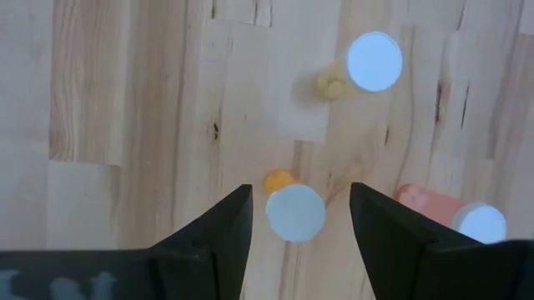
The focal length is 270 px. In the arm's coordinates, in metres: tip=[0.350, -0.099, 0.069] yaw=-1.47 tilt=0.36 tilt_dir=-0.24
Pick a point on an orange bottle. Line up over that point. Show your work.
Orange bottle: pixel (293, 212)
Going straight down, the gripper lands at: (287, 190)
Gap right in the image ≈ 0.003 m
Gap up in the image ≈ -0.010 m
Image right, in the arm's axes = (cos(yaw), sin(yaw)) = (cos(-1.47), sin(-1.47)) = (0.101, -0.995)
Image up, in the arm's axes = (-sin(yaw), cos(yaw)) = (0.995, 0.101)
Move = gap right × image right + gap up × image up = 0.003 × (0.101, -0.995) + (-0.010) × (0.995, 0.101) = (-0.010, -0.004) m
New position = tip + move = (0.350, -0.099) + (-0.010, -0.004) = (0.340, -0.103) m
Distance to move = √((-0.010)² + (-0.004)²) = 0.011 m
Lined up to begin with (within 0.02 m)? 0.011 < 0.02, so yes
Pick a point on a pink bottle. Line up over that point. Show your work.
Pink bottle: pixel (477, 222)
Going straight down, the gripper lands at: (287, 190)
Gap right in the image ≈ 0.101 m
Gap up in the image ≈ -0.018 m
Image right, in the arm's axes = (cos(yaw), sin(yaw)) = (cos(-1.47), sin(-1.47)) = (0.101, -0.995)
Image up, in the arm's axes = (-sin(yaw), cos(yaw)) = (0.995, 0.101)
Move = gap right × image right + gap up × image up = 0.101 × (0.101, -0.995) + (-0.018) × (0.995, 0.101) = (-0.008, -0.102) m
New position = tip + move = (0.350, -0.099) + (-0.008, -0.102) = (0.342, -0.201) m
Distance to move = √((-0.008)² + (-0.102)²) = 0.102 m
Lined up to begin with (within 0.02 m)? 0.102 ≥ 0.02, so no
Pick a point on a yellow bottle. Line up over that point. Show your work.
Yellow bottle: pixel (373, 62)
Going straight down, the gripper lands at: (287, 190)
Gap right in the image ≈ 0.038 m
Gap up in the image ≈ 0.058 m
Image right, in the arm's axes = (cos(yaw), sin(yaw)) = (cos(-1.47), sin(-1.47)) = (0.101, -0.995)
Image up, in the arm's axes = (-sin(yaw), cos(yaw)) = (0.995, 0.101)
Move = gap right × image right + gap up × image up = 0.038 × (0.101, -0.995) + 0.058 × (0.995, 0.101) = (0.062, -0.032) m
New position = tip + move = (0.350, -0.099) + (0.062, -0.032) = (0.412, -0.131) m
Distance to move = √(0.062² + (-0.032)²) = 0.070 m
Lined up to begin with (within 0.02 m)? 0.070 ≥ 0.02, so no
